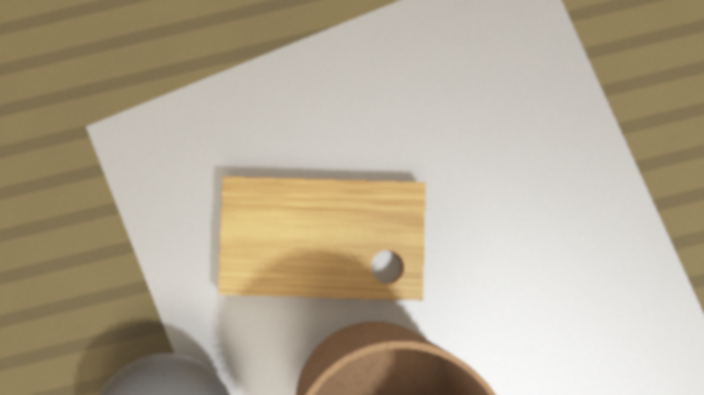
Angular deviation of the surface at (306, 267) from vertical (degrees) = 90
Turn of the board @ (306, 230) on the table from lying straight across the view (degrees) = 1
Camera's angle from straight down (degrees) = 6
